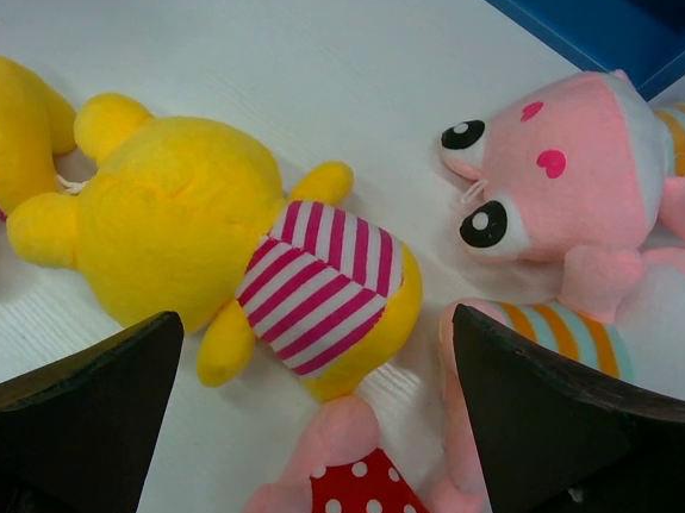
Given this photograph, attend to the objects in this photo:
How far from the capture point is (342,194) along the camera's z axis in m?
0.266

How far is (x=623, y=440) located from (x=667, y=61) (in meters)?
0.331

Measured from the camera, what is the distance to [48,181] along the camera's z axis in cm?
24.1

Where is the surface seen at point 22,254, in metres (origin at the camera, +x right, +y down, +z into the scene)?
(-0.155, -0.001, 0.222)

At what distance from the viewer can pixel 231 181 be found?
222mm

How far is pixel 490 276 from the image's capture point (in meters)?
0.299

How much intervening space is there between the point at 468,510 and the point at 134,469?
19.1cm

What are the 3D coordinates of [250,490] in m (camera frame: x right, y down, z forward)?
(-0.052, 0.132, 0.262)

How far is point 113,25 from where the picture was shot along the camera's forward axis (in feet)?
1.041

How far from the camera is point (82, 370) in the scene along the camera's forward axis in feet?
0.306

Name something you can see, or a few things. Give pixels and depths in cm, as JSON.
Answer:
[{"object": "yellow bear", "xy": [187, 231], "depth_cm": 21.0}, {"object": "striped pig", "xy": [556, 171], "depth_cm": 23.9}, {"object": "red-dotted pig", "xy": [366, 505], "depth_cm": 21.8}]

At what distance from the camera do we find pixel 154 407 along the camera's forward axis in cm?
12.4

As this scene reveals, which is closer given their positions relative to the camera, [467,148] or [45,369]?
[45,369]

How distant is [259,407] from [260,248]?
10.6 centimetres

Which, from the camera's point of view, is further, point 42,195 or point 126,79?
point 126,79

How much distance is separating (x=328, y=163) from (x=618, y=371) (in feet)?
0.588

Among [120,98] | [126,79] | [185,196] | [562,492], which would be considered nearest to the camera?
[562,492]

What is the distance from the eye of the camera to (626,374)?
0.218 meters
